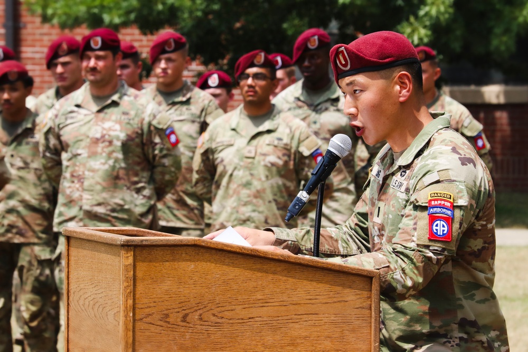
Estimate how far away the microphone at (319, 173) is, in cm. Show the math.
Edge pixels: (343, 133), (288, 221)
True span across the view ≈ 37.8 cm
Span in the image = √((343 - 288)² + (221 - 133)²) = 104 px
Focal length ≈ 1560 px
Depth = focal length × true span / span in the image = 1560 × 37.8 / 104 = 567.0 cm
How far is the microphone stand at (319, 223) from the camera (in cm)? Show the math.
Edge pixels: (321, 182), (315, 256)
True span across the view ≈ 27.1 cm
Span in the image = √((321 - 315)² + (256 - 182)²) = 74 px
Depth = focal length × true span / span in the image = 1560 × 27.1 / 74 = 571.3 cm
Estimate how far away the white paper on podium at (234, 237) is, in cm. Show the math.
Edge pixels: (213, 238), (251, 245)
True span across the view ≈ 13.5 cm
Span in the image = √((251 - 213)² + (245 - 238)²) = 39 px
Depth = focal length × true span / span in the image = 1560 × 13.5 / 39 = 540.0 cm
